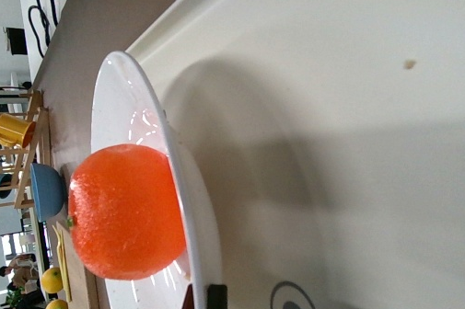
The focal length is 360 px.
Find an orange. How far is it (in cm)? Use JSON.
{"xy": [125, 217], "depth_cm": 16.2}
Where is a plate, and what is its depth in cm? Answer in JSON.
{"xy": [127, 111], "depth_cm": 23.0}
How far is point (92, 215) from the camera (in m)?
0.16
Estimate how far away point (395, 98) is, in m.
0.11
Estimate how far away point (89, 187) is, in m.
0.17
